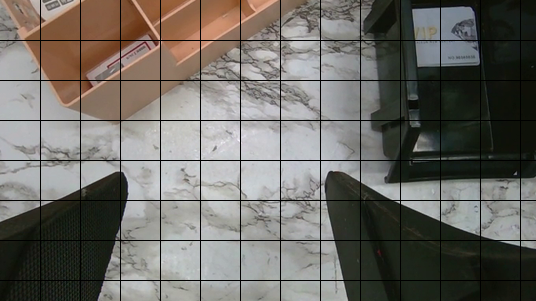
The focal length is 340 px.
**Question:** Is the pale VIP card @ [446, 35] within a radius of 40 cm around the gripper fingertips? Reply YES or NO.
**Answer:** YES

